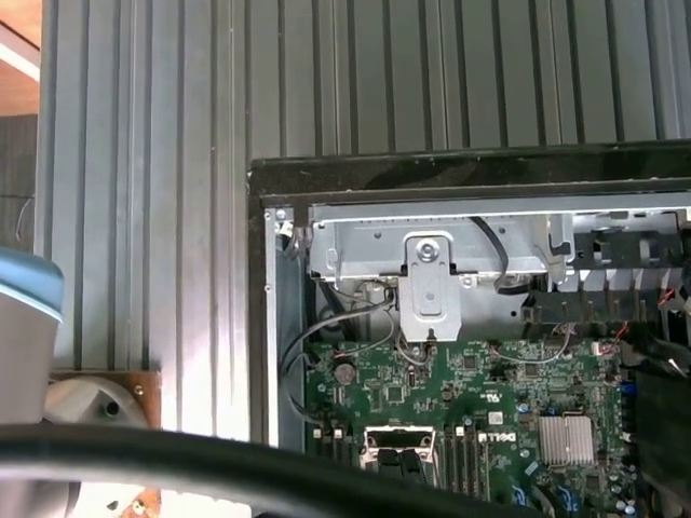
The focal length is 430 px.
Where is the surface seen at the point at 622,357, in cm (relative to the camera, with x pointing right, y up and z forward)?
(26.3, -8.9, 40.2)

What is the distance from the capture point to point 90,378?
0.45 m

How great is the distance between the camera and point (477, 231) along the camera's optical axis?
1.137ft

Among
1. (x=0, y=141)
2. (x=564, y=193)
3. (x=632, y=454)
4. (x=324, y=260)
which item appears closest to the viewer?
(x=564, y=193)

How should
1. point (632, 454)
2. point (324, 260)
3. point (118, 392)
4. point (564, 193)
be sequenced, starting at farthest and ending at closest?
point (118, 392)
point (632, 454)
point (324, 260)
point (564, 193)

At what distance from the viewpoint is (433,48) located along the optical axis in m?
0.47

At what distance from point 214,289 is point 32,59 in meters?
1.26

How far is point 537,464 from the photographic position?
0.41 metres

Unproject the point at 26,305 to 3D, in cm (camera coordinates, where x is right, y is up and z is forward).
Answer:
(-22.1, -2.9, 29.2)

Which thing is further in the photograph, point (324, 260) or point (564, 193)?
point (324, 260)

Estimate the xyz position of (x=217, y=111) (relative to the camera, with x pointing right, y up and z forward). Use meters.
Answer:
(-0.147, 0.175, 0.486)

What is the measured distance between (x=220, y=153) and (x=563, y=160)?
0.35 metres

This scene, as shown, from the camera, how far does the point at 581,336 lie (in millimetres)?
416

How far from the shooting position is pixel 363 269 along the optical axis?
35.4 centimetres

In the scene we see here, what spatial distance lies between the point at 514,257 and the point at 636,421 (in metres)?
0.20

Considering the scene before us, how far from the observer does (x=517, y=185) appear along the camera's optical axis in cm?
27.8

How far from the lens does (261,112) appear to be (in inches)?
18.95

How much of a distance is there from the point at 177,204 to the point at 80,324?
175mm

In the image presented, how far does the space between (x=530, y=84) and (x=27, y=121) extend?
68.97 inches

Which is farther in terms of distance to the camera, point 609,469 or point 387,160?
point 609,469

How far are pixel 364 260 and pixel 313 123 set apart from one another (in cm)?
20.2

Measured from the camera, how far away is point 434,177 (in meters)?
0.28

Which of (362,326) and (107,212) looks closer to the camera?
(362,326)
